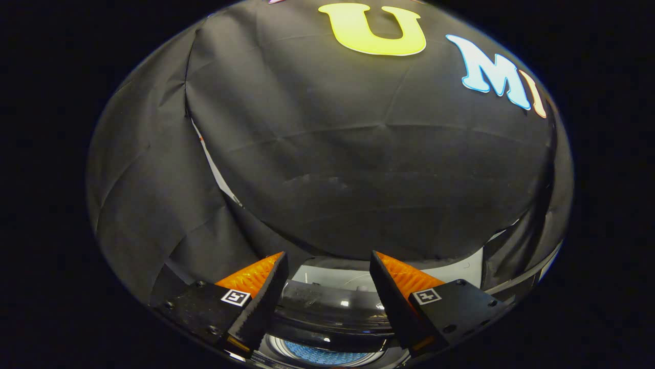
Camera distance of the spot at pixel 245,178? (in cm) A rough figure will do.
approx. 52 cm
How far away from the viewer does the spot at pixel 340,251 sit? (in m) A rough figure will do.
approx. 0.71 m
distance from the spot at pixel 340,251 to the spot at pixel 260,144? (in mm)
approx. 612 mm
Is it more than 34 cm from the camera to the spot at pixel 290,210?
yes
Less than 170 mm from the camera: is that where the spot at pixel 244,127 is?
no
